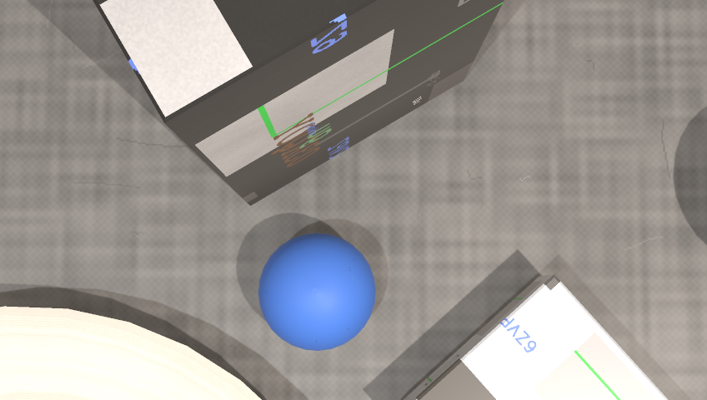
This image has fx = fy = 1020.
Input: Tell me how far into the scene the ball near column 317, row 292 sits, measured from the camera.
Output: 32.8 cm
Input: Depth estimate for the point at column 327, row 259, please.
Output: 33.2 cm
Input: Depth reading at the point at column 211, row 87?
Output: 20.0 cm
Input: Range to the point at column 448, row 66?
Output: 32.5 cm
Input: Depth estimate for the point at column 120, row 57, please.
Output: 37.6 cm
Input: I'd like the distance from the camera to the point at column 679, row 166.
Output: 37.2 cm
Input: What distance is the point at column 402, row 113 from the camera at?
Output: 36.6 cm
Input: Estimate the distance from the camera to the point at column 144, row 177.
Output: 37.1 cm
